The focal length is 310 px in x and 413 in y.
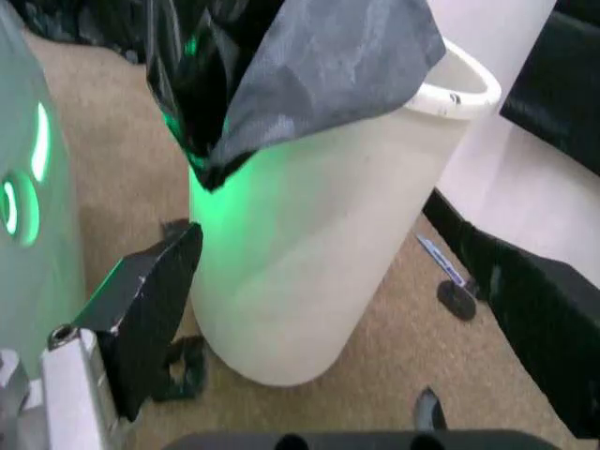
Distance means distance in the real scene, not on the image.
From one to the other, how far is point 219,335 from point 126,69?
0.590 meters

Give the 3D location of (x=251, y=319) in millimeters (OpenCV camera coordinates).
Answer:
(-40, 60, 274)

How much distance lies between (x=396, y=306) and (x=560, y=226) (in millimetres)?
259

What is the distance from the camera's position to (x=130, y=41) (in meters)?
0.712

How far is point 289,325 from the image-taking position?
0.269 meters

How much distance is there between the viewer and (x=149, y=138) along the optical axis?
0.547m

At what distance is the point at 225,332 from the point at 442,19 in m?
0.599

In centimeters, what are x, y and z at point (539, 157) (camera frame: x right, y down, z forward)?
(37.9, -8.4, 46.9)

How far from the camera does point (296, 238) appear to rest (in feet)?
0.722

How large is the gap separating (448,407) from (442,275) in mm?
205

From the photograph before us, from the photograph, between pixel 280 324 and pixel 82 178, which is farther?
pixel 82 178

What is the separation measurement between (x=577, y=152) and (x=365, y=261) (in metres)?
0.389

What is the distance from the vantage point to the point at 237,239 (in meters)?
0.238

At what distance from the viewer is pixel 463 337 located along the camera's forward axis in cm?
46.6

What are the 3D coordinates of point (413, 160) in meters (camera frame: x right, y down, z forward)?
(0.074, -0.032, 0.192)

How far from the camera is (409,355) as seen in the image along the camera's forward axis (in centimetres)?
41.7

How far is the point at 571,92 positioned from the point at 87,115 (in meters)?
0.757

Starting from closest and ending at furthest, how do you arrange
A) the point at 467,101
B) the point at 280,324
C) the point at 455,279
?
the point at 467,101, the point at 280,324, the point at 455,279

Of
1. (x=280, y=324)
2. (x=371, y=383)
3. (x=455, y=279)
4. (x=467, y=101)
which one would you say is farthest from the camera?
(x=455, y=279)

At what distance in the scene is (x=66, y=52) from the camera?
2.177 ft

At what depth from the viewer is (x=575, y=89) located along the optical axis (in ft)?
1.321

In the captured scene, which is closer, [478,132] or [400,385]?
[400,385]

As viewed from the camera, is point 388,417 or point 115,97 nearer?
point 388,417
